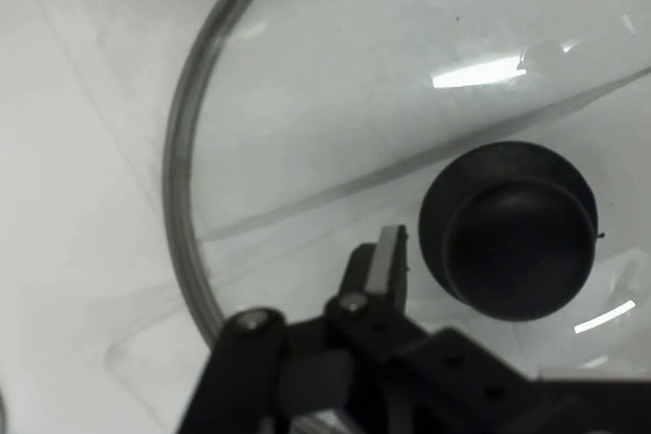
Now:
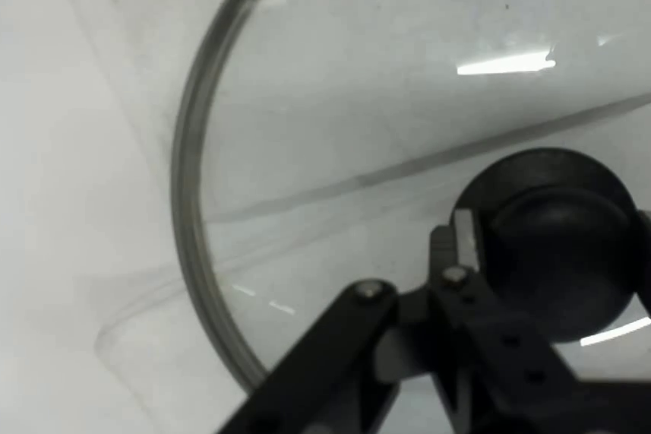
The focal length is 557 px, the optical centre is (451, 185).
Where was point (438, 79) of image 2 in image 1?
[402, 90]
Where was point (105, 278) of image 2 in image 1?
[111, 300]
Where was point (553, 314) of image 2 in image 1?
[516, 296]
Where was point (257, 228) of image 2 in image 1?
[247, 242]
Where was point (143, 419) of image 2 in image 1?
[156, 430]
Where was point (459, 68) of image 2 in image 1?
[421, 79]
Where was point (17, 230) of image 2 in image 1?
[28, 261]
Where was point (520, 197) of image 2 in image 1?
[477, 191]
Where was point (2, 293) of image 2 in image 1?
[19, 321]
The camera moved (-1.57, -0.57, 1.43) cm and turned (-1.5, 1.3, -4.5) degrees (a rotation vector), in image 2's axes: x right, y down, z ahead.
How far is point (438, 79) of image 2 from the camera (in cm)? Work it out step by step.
In image 1: (402, 90)
Lens distortion: small
Without the rotation = (402, 90) rotated by (1.5, -1.3, 4.5) degrees = (397, 71)
Parallax in x = 397 - 438 = -41 px
Pixels from centre = 397 - 451 = -54 px
Depth = (focal length · move right - pixels from centre · move ahead) / parallax = (557 · (-1.57) - (-54) · 1.43) / (-41) = (-874.49 - (-77.22)) / (-41) = -797.27 / (-41) = 19.4 cm
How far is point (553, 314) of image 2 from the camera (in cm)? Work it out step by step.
In image 1: (516, 296)
Lens distortion: small
Without the rotation = (516, 296) rotated by (1.5, -1.3, 4.5) degrees = (495, 285)
Parallax in x = 495 - 553 = -58 px
Pixels from centre = 495 - 451 = 44 px
Depth = (focal length · move right - pixels from centre · move ahead) / parallax = (557 · (-1.57) - 44 · 1.43) / (-58) = (-874.49 - 62.92) / (-58) = -937.41 / (-58) = 16.2 cm
